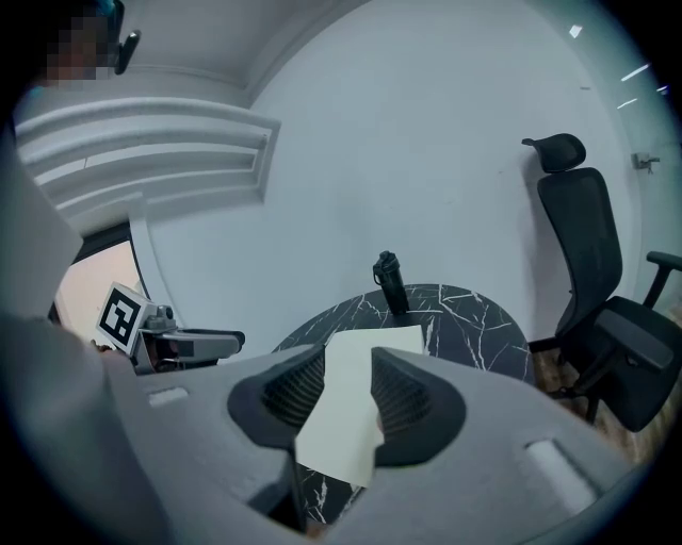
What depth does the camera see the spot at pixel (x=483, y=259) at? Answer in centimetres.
66.5
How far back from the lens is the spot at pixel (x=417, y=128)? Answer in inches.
25.0
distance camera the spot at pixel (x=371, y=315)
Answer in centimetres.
64.7
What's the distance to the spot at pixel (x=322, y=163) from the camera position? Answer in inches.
38.7
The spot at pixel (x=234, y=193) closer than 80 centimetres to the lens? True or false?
False.
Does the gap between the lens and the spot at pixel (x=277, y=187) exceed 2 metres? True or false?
False.
